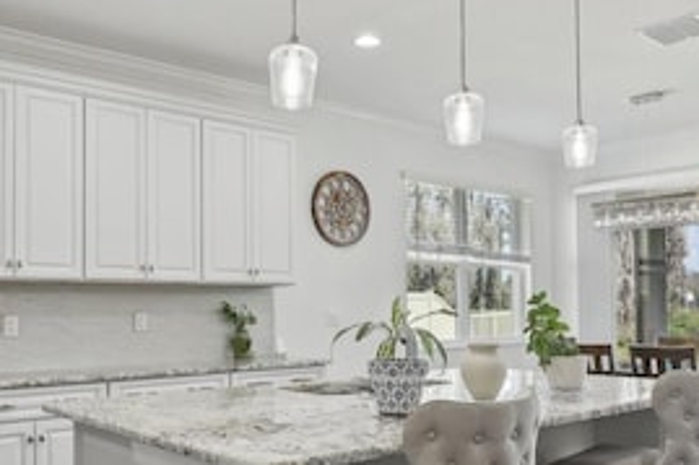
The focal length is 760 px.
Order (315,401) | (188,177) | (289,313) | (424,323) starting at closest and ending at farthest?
1. (315,401)
2. (188,177)
3. (289,313)
4. (424,323)

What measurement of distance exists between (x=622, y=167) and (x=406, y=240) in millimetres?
2388

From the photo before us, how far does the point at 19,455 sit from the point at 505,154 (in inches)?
204

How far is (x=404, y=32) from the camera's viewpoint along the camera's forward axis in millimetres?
4420

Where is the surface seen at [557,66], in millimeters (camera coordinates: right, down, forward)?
(1293, -1009, 5072)

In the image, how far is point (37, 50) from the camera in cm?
439

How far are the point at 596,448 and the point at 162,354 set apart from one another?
279 centimetres

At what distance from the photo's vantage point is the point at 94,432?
7.95ft

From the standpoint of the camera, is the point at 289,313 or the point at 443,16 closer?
the point at 443,16

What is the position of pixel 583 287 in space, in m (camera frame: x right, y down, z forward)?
(2.28, 0.58, 7.61)

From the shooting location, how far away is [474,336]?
6.87 meters

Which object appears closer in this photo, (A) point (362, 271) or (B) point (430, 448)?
(B) point (430, 448)

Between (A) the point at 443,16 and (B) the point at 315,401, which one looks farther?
(A) the point at 443,16

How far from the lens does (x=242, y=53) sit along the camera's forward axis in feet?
15.4

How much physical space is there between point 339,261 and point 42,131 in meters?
2.47

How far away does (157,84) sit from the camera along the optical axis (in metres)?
4.94

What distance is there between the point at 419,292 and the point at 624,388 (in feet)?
11.1

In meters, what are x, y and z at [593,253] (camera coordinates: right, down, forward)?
(2.36, 0.25, 7.60)

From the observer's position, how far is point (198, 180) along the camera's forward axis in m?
4.59

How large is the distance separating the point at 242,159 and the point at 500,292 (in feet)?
10.8

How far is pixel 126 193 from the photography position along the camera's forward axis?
168 inches

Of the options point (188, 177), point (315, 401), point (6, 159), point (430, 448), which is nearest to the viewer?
point (430, 448)

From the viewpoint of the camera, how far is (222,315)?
5.01 m
